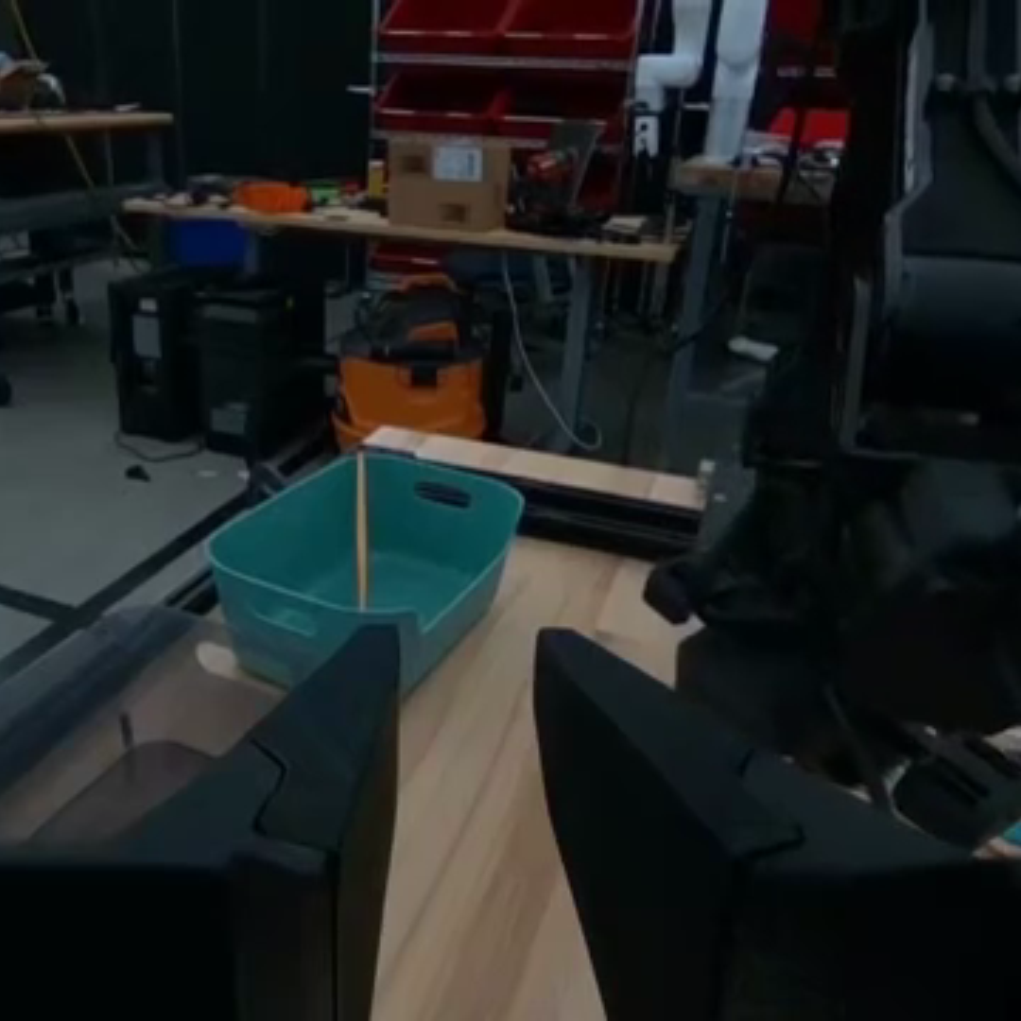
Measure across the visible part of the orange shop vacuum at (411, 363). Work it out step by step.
True size ≈ 42.9 cm
Edges: (341, 363), (483, 363)
Size in pixels = 483 − 341 = 142 px
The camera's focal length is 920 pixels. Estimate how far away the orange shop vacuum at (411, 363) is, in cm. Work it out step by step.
Depth = focal length × true size ÷ size in pixels = 920 × 42.9 ÷ 142 = 277.9 cm
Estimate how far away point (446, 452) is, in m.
0.909
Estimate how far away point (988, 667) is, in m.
0.285
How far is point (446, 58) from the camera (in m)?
3.537
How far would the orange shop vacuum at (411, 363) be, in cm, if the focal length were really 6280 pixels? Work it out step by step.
Depth = focal length × true size ÷ size in pixels = 6280 × 42.9 ÷ 142 = 1897.3 cm
